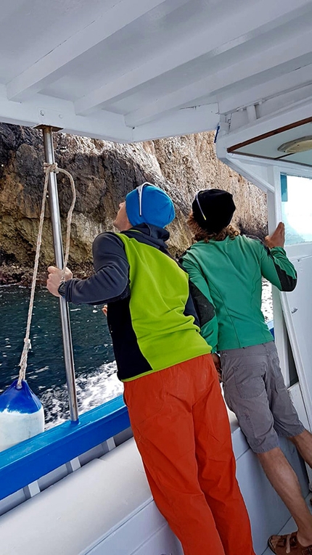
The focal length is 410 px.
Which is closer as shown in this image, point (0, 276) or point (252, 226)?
point (0, 276)

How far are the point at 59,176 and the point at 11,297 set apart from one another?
3758mm

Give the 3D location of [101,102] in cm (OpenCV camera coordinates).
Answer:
(-16, -51, 119)

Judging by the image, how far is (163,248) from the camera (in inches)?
40.4

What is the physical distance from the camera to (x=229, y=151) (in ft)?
4.57

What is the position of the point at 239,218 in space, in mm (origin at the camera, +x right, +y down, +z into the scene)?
(3791, -2682, 18594)

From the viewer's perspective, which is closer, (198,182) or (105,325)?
(105,325)

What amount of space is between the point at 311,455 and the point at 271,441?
18 cm

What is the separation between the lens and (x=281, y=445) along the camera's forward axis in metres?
1.42

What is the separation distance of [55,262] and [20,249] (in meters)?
11.8

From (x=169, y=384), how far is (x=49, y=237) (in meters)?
11.4

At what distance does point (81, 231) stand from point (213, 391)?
1153cm

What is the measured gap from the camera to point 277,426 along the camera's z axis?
1263 mm

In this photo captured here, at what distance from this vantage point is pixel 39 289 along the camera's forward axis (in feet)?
46.7

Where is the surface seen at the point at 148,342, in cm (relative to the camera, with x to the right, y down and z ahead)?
(-2, 14, 91)

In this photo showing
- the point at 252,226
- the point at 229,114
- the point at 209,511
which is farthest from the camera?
the point at 252,226

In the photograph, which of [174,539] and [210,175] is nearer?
[174,539]

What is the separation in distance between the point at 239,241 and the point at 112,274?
553 millimetres

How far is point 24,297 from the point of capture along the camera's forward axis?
12.0 m

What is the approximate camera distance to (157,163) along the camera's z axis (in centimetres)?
1464

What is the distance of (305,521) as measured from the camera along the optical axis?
1104 mm

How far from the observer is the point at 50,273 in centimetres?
98

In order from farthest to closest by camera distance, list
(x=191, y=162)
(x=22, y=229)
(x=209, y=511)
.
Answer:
(x=191, y=162) > (x=22, y=229) > (x=209, y=511)
